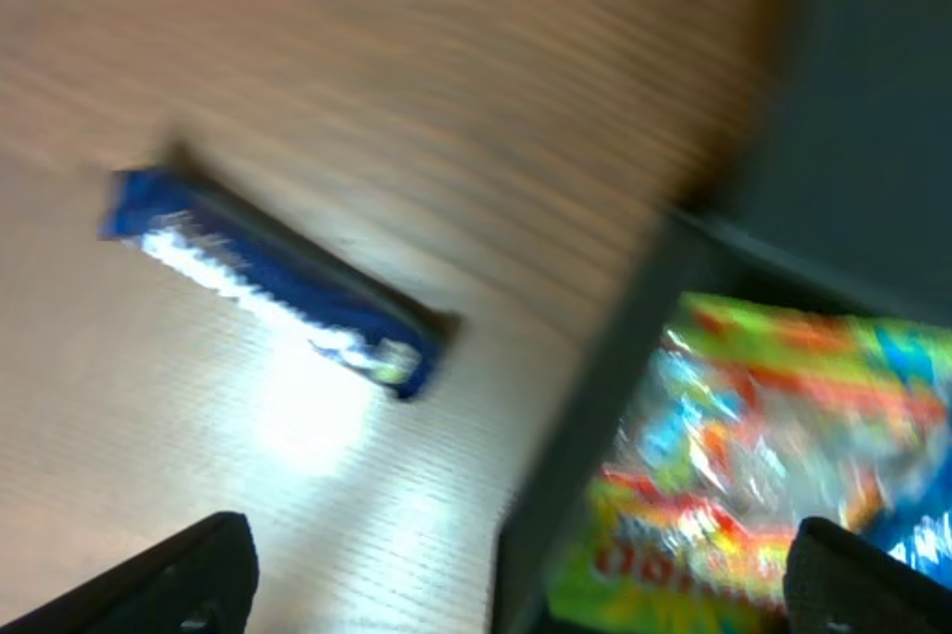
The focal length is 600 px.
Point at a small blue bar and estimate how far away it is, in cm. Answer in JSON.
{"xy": [273, 286], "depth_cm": 23.8}
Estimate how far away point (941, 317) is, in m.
0.178
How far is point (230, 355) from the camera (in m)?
0.276
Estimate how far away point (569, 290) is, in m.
0.260
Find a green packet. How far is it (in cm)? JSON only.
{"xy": [771, 466], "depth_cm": 25.8}
